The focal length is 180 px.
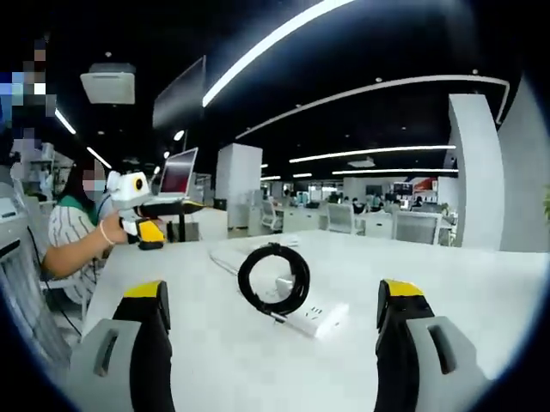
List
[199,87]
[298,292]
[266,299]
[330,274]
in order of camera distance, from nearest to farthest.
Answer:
[298,292] < [266,299] < [330,274] < [199,87]

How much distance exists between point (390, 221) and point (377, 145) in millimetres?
2952

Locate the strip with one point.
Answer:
(314, 317)

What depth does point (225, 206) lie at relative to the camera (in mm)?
4713

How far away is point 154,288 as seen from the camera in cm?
7.9

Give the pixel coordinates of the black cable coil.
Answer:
(275, 280)

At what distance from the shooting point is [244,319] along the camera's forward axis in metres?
0.250

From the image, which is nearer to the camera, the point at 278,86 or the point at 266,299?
the point at 266,299

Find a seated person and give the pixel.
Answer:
(73, 231)

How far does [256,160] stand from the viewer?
5.131 meters

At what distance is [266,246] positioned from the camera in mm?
223

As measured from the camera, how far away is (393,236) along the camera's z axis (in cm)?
132.0

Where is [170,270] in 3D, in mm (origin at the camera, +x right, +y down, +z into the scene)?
(-264, 169, 388)

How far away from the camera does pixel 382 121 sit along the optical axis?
295.9 cm

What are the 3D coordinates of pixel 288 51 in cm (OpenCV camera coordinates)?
(19.6, -207.8, 180.3)

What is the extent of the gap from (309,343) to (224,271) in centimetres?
31.4

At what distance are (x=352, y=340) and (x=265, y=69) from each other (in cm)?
302.3

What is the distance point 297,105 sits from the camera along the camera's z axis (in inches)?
119.17

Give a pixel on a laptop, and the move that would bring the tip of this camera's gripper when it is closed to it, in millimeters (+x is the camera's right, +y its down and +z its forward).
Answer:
[174,176], offset (-543, -209, 737)

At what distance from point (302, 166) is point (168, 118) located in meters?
4.838
